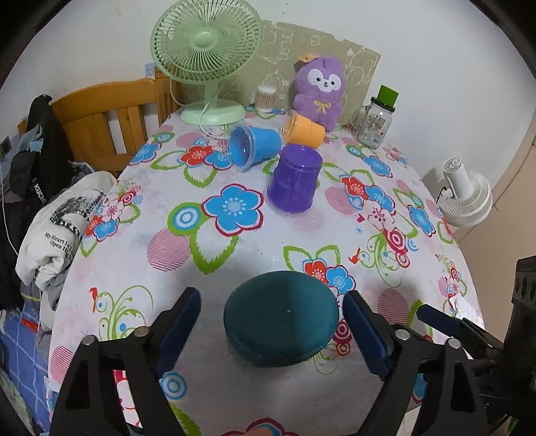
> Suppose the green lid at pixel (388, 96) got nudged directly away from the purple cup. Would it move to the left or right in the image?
right
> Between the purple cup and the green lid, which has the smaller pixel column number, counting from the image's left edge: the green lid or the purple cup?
the purple cup
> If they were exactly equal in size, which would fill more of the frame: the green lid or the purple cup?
the purple cup
